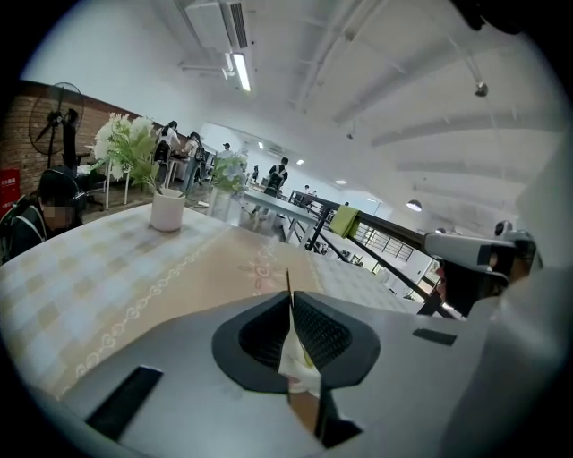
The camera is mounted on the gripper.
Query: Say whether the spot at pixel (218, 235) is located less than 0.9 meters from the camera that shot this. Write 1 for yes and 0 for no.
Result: 1
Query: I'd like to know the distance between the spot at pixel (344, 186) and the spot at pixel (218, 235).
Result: 5.05 meters.
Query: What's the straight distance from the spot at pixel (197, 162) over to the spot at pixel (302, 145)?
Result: 2.98 meters.
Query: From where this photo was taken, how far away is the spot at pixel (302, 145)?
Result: 3.75 meters.
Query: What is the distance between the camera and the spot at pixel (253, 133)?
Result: 3.52 meters.
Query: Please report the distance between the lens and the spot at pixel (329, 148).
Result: 3.78 meters.
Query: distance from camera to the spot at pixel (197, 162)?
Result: 2.82 meters.
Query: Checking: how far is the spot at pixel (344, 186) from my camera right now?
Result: 4.62 meters.
